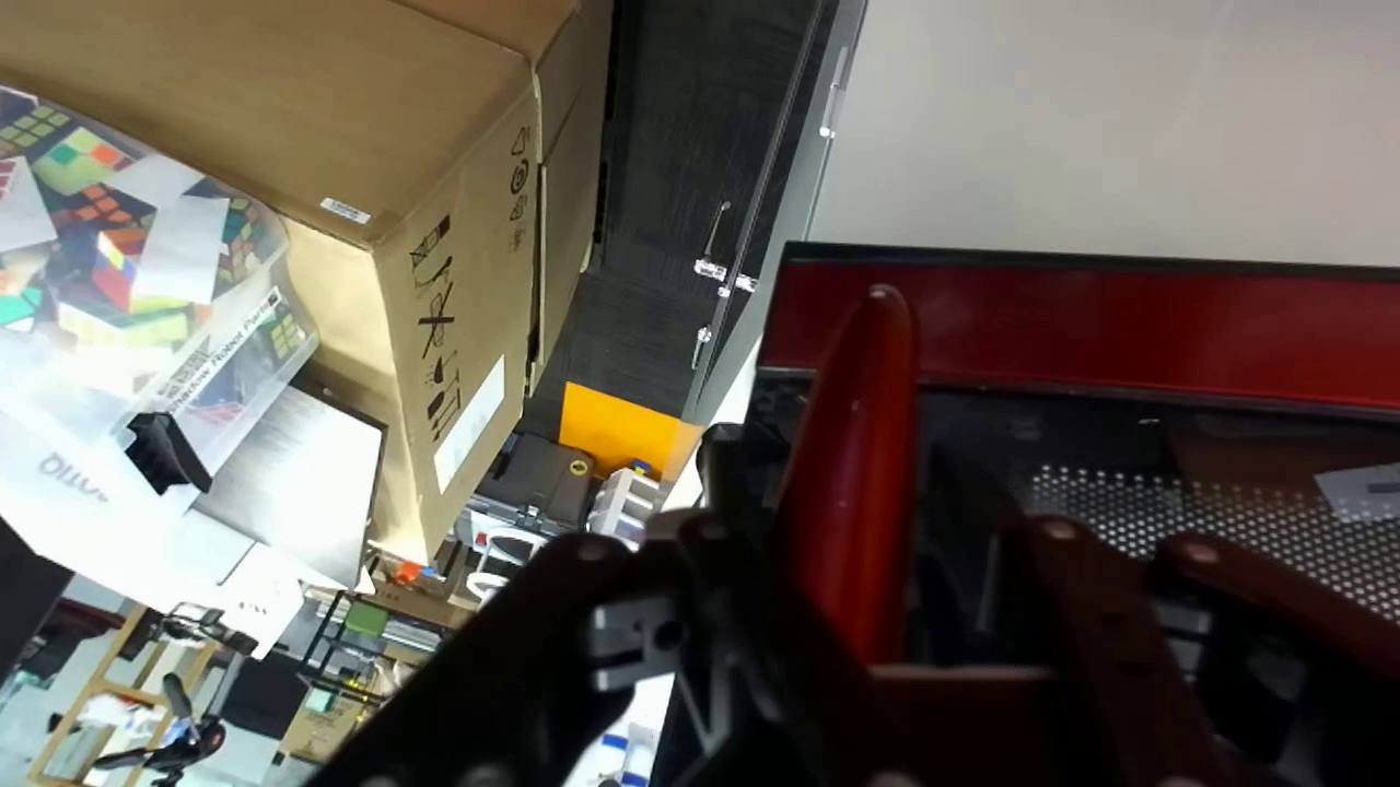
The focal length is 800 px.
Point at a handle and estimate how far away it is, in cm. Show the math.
Pixel: (859, 514)
Opposite edges: (789, 468), (913, 477)
Size in pixels = sqrt((913 - 789)**2 + (477 - 468)**2) = 124 px
Physical size ~ 2.5 cm
Distance = focal length * physical size / size in pixels = 800 * 2.5 / 124 = 16.1 cm
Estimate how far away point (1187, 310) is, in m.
0.20
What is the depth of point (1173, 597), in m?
0.12
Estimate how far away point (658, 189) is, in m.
1.81
